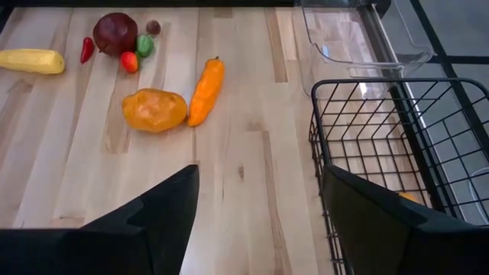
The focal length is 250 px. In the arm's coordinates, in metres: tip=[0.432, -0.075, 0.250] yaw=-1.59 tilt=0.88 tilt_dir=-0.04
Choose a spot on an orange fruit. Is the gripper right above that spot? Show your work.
Orange fruit: at (153, 109)
Going straight down, the gripper lands at: (245, 243)
Gap right in the image: about -0.131 m
Gap up in the image: about 0.169 m
Image right, in the arm's axes = (cos(yaw), sin(yaw)) = (cos(-1.59), sin(-1.59)) = (-0.019, -1.000)
Image up, in the arm's axes = (-sin(yaw), cos(yaw)) = (1.000, -0.019)
Move = gap right * image right + gap up * image up = -0.131 * (-0.019, -1.000) + 0.169 * (1.000, -0.019) = (0.171, 0.128) m
New position = tip + move = (0.432, -0.075) + (0.171, 0.128) = (0.603, 0.053) m
Distance to move = sqrt(0.171^2 + 0.128^2) = 0.214 m
Lined up (within 0.02 m)? 0.214 >= 0.02, so no
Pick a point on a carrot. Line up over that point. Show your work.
Carrot: at (205, 90)
Going straight down, the gripper lands at: (245, 243)
Gap right in the image: about -0.063 m
Gap up in the image: about 0.221 m
Image right, in the arm's axes = (cos(yaw), sin(yaw)) = (cos(-1.59), sin(-1.59)) = (-0.019, -1.000)
Image up, in the arm's axes = (-sin(yaw), cos(yaw)) = (1.000, -0.019)
Move = gap right * image right + gap up * image up = -0.063 * (-0.019, -1.000) + 0.221 * (1.000, -0.019) = (0.222, 0.059) m
New position = tip + move = (0.432, -0.075) + (0.222, 0.059) = (0.654, -0.016) m
Distance to move = sqrt(0.222^2 + 0.059^2) = 0.230 m
Lined up before the move (within 0.02 m)? 0.230 >= 0.02, so no
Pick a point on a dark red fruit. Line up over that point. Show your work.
Dark red fruit: at (115, 33)
Going straight down, the gripper lands at: (245, 243)
Gap right in the image: about -0.220 m
Gap up in the image: about 0.316 m
Image right, in the arm's axes = (cos(yaw), sin(yaw)) = (cos(-1.59), sin(-1.59)) = (-0.019, -1.000)
Image up, in the arm's axes = (-sin(yaw), cos(yaw)) = (1.000, -0.019)
Move = gap right * image right + gap up * image up = -0.220 * (-0.019, -1.000) + 0.316 * (1.000, -0.019) = (0.320, 0.214) m
New position = tip + move = (0.432, -0.075) + (0.320, 0.214) = (0.752, 0.139) m
Distance to move = sqrt(0.320^2 + 0.214^2) = 0.385 m
Lined up before the move (within 0.02 m)? 0.385 >= 0.02, so no
